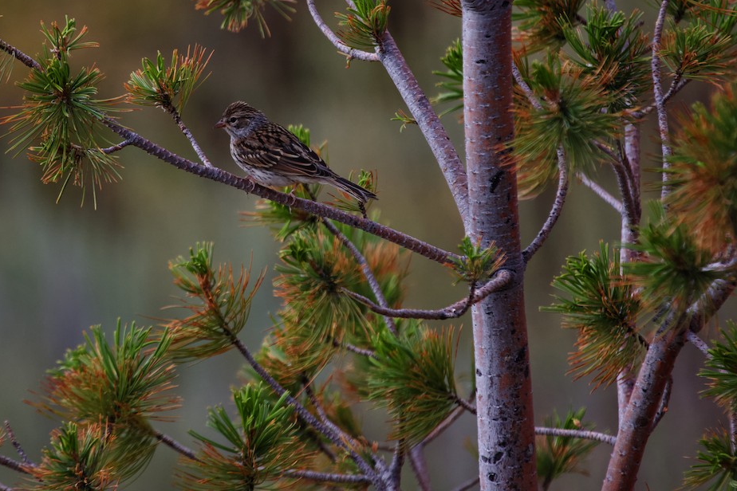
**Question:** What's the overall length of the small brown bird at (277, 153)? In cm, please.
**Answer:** 13.0

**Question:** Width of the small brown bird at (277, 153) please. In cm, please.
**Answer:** 4.6

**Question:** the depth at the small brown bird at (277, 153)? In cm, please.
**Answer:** 87.5

